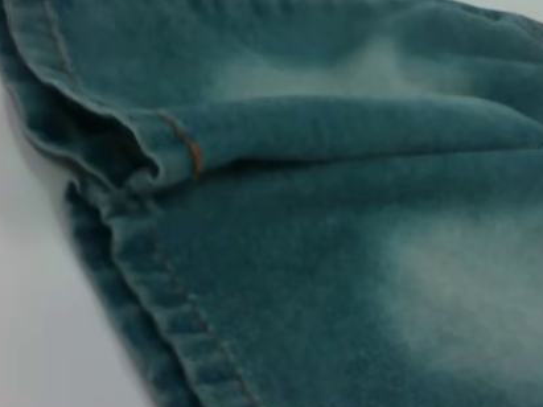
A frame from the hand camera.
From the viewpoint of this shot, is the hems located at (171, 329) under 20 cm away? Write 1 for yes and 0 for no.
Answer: 0
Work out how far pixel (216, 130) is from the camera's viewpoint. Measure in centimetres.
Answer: 25.2 cm
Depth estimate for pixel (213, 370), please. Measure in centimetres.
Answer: 23.3 cm
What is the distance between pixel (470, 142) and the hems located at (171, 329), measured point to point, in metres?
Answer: 0.174 m
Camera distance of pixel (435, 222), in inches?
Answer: 13.2 in
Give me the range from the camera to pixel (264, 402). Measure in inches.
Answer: 9.2 in
